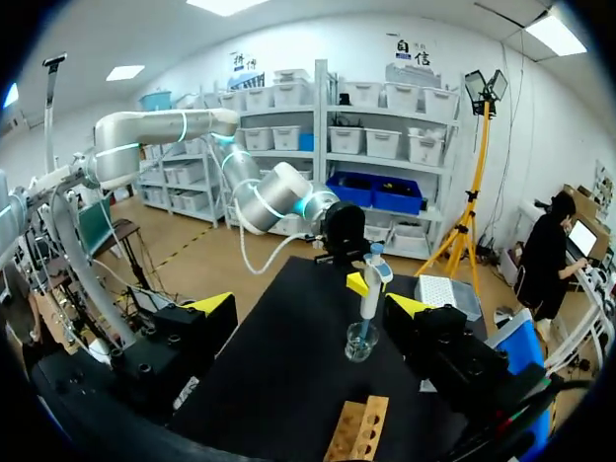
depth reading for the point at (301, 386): 0.35 m
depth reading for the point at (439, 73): 1.31 m
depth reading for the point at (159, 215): 2.92 m
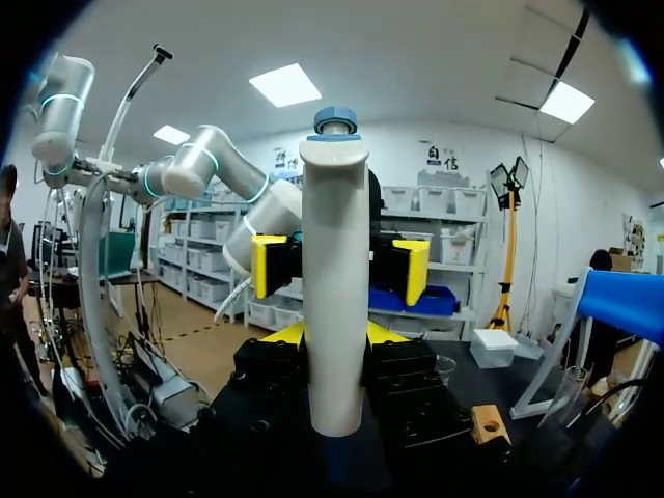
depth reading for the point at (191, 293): 2.68 m
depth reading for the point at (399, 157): 2.31 m
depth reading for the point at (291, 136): 2.82 m
